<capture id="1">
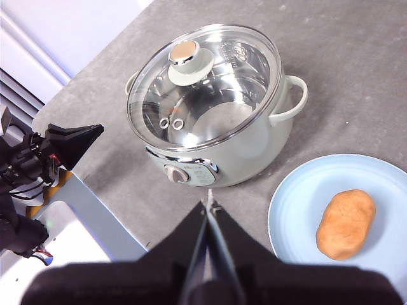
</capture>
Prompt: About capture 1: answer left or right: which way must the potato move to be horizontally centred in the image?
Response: left

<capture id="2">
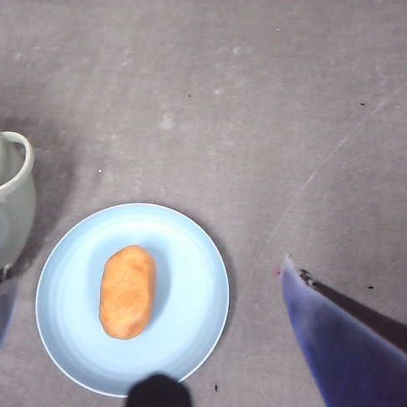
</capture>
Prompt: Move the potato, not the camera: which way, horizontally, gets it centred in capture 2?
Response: right

